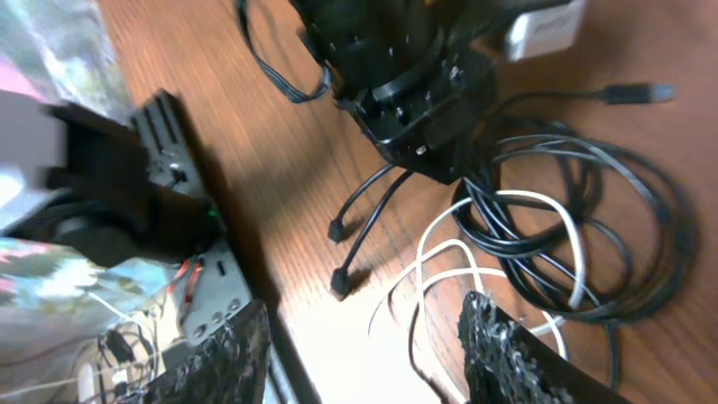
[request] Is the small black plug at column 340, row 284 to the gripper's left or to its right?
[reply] Left
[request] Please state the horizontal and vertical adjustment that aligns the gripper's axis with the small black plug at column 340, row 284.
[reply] Left: 1.3 cm / down: 10.7 cm
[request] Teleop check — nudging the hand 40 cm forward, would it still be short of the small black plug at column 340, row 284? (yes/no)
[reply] No
